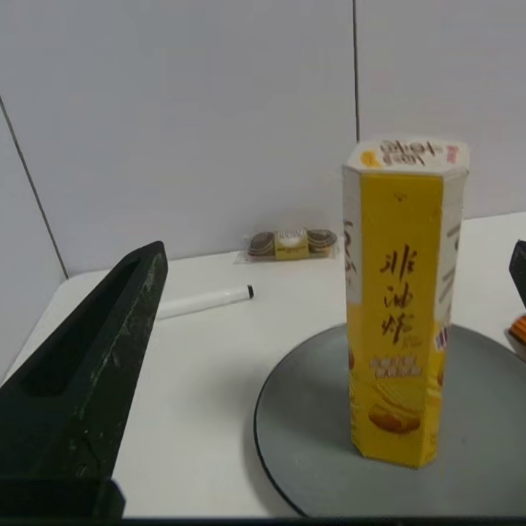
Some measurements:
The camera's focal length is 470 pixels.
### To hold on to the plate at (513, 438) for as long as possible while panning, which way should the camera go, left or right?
Right

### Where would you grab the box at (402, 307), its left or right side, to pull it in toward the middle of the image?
Left

